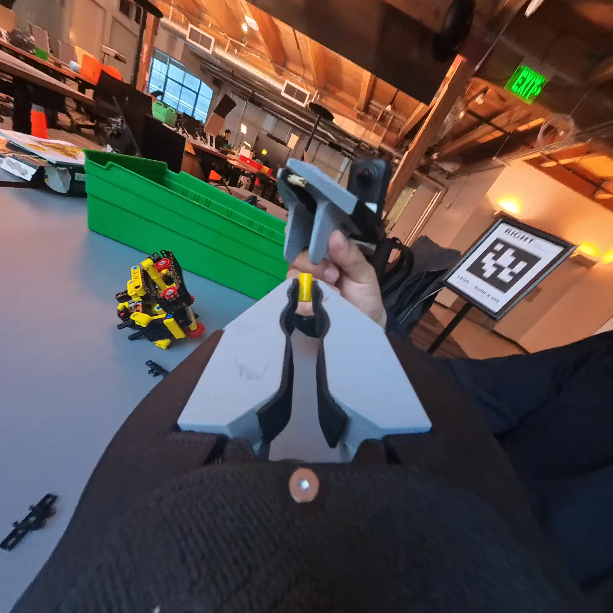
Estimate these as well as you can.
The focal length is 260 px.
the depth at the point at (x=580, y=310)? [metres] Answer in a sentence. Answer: It's roughly 4.21 metres from the lens.
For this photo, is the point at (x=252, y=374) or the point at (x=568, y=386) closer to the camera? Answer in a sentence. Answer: I'd say the point at (x=252, y=374).
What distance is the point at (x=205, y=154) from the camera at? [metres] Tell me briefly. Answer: Estimated at 3.29 metres.
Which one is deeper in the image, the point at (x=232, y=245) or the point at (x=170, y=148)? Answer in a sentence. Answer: It's the point at (x=170, y=148).
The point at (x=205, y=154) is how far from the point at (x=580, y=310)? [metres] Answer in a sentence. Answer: It's about 6.19 metres.
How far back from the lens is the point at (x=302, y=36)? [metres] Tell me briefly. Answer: Looks like 4.51 metres.
